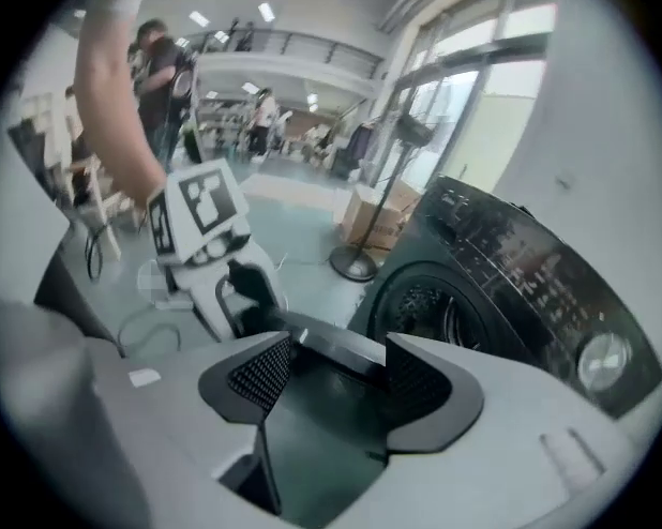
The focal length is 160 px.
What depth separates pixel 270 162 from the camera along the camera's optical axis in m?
3.298

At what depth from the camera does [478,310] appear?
0.661 feet

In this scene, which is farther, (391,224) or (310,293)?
(391,224)

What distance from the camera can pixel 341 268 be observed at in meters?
1.187

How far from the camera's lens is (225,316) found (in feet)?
0.474

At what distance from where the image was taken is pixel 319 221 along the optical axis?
169.0 centimetres

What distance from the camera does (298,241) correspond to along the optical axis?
4.391ft

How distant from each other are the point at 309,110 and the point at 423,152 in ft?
14.346

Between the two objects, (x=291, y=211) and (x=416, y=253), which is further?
(x=291, y=211)

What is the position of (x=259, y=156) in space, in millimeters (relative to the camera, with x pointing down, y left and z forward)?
(-2502, 1689, 3185)

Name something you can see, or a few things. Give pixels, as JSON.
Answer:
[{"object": "dark grey washing machine", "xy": [506, 275]}]

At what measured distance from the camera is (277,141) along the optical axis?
4.152 metres

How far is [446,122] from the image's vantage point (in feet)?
4.004

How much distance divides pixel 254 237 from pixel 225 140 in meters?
4.074

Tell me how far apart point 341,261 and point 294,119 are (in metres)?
5.442

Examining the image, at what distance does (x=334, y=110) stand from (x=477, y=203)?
583.6 centimetres

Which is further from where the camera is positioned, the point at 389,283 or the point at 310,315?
the point at 310,315

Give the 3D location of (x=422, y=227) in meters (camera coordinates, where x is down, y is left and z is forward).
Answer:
(-0.090, -0.225, 0.359)
